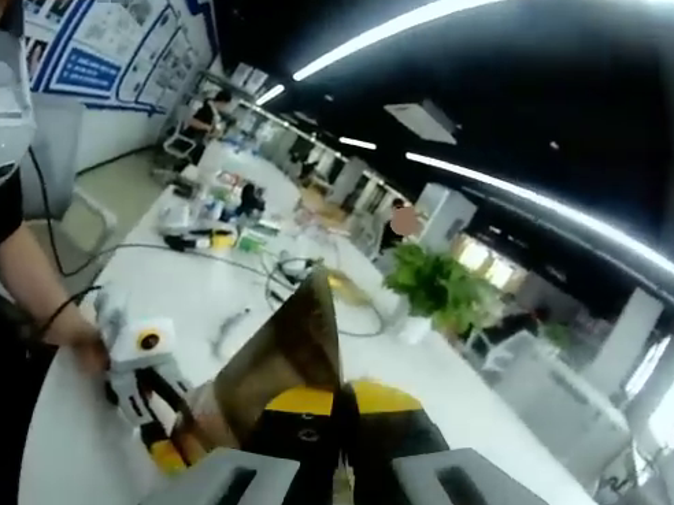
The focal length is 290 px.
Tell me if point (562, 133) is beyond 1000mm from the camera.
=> Yes.
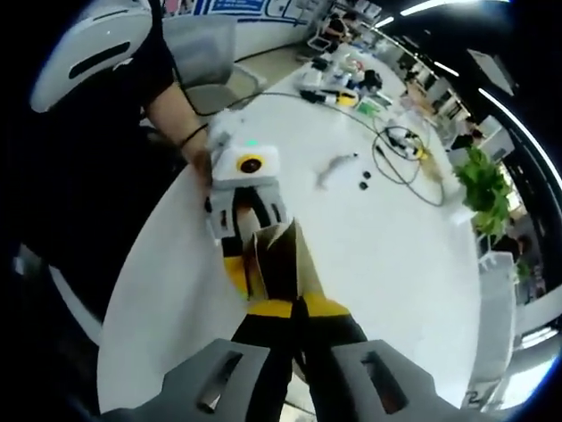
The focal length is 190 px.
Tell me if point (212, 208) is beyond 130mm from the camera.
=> Yes.
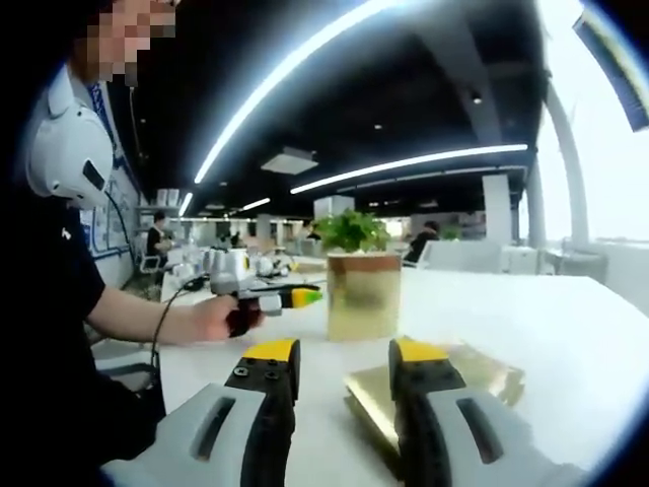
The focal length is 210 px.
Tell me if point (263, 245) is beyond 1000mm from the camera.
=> Yes.
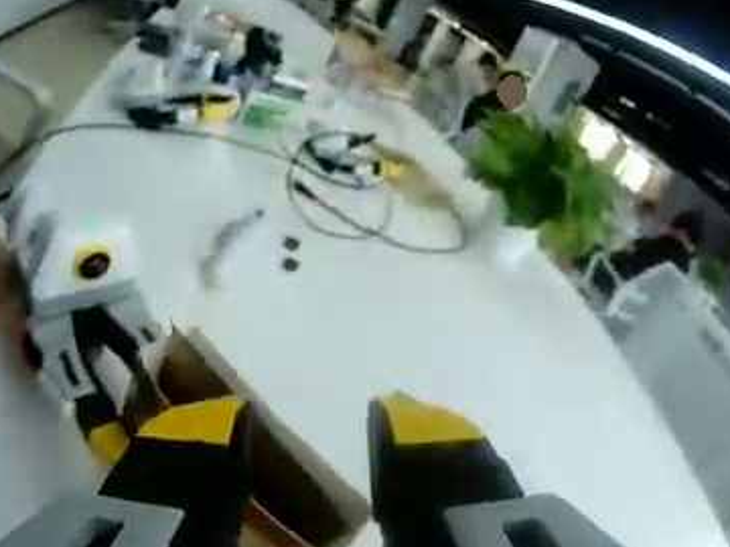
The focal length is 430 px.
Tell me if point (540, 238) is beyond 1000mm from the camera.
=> No.
